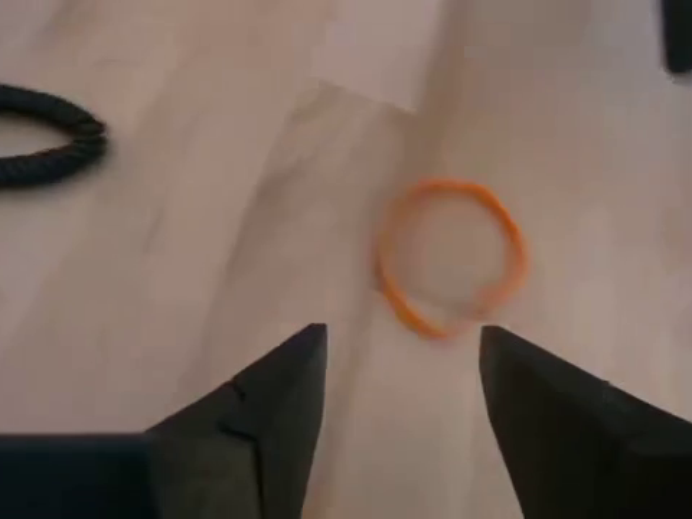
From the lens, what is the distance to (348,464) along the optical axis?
0.13 meters

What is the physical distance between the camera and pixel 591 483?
2.41 inches

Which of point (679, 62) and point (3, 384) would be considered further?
point (679, 62)

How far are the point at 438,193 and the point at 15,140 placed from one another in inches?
5.55

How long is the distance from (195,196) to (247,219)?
18 mm

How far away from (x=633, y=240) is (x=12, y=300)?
8.54 inches

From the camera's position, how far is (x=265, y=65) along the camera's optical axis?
182 mm

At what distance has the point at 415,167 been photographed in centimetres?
17.6

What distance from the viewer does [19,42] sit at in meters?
0.17

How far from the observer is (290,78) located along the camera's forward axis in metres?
0.18

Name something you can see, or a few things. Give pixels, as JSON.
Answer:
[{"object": "black coiled band", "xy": [3, 130]}]

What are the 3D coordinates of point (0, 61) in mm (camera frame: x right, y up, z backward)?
(-115, 66, -161)

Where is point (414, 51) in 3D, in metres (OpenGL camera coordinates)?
(0.030, 0.090, -0.201)

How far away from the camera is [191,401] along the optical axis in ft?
0.43

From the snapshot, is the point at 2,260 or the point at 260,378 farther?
the point at 2,260

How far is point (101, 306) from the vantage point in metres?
0.14

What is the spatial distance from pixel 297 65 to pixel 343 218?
0.07m
